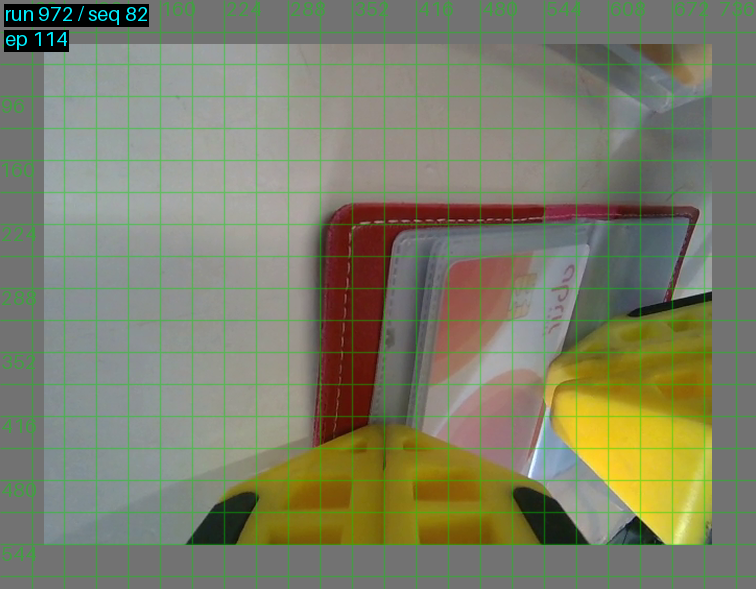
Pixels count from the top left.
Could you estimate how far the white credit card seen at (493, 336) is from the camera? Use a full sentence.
The distance between the lens and the white credit card seen at (493, 336) is 0.102 m.
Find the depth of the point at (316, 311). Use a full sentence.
The depth at the point at (316, 311) is 0.079 m.
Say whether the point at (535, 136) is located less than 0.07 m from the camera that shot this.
No.
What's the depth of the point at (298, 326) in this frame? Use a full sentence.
From the lens, the point at (298, 326) is about 0.077 m away.
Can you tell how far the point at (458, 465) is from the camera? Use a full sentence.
The point at (458, 465) appears at a camera distance of 0.072 m.
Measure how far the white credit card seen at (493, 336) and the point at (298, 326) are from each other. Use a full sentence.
The 3D distance between the white credit card seen at (493, 336) and the point at (298, 326) comes to 0.050 m.
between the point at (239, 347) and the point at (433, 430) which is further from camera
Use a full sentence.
Depth comparison of the point at (239, 347) and the point at (433, 430): the farther is the point at (433, 430).
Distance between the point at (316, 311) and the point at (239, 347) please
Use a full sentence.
The direct distance between the point at (316, 311) and the point at (239, 347) works out to 0.015 m.
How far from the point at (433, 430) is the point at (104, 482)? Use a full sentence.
The segment joining the point at (104, 482) and the point at (433, 430) has a length of 0.068 m.
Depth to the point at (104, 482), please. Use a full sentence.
The range from the camera to the point at (104, 482) is 0.066 m.
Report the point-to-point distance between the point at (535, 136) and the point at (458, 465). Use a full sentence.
The point at (535, 136) and the point at (458, 465) sit about 0.076 m from each other.
